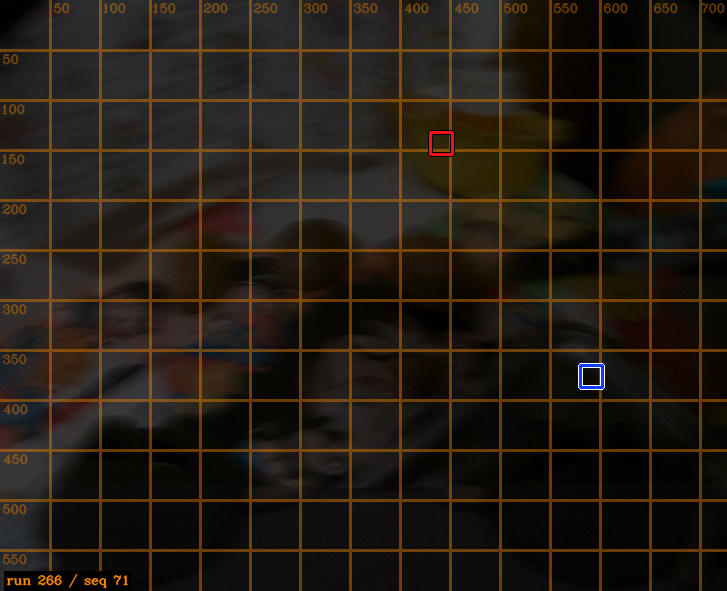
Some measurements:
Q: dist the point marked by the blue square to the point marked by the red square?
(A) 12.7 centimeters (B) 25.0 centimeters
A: (B) 25.0 centimeters
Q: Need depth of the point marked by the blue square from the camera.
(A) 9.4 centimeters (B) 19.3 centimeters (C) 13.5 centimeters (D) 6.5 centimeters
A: (B) 19.3 centimeters
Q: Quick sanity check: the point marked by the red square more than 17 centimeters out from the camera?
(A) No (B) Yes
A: (B) Yes
